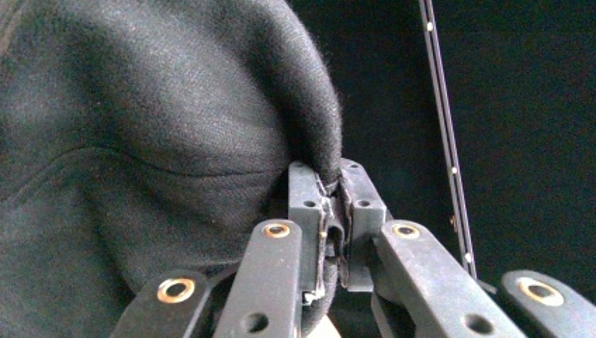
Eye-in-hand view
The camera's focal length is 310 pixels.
Operator: From where this photo was taken, how far away is the spot at 449,131? (Unit: millimetres) Tell me briefly.
Robot: 1040 mm, roughly.
Operator: Now find how far the spot at 558,57 is from the spot at 406,102. (Unit: millimetres) Tell me briefly.
Robot: Somewhere around 436 mm.
Operator: what is distance of the spot at 558,57 to the camera
(Unit: millimetres) Tell me briefly.
Robot: Approximately 889 mm.
Operator: How far away does the spot at 470,61 sit from the point where this was shot? (Unit: millimetres) Tell me briefly.
Robot: Looks like 977 mm.
Operator: Is it the spot at 537,111 or the spot at 325,34 that's farther from the camera? Answer in a sentence.
Robot: The spot at 325,34 lies farther out.
Operator: What's the distance from my viewpoint to the spot at 406,102? (Unit: millimetres) Answer in a sentence.
Robot: I'd estimate 1093 mm.
